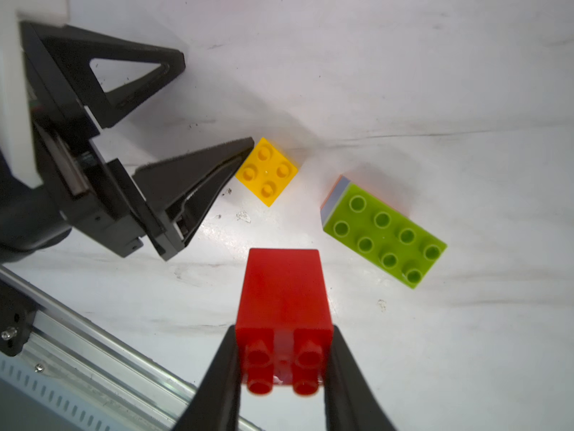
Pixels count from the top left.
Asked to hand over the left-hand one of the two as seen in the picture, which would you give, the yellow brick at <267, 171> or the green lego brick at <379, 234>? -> the yellow brick
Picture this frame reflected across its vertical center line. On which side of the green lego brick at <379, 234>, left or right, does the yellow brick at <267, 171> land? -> right
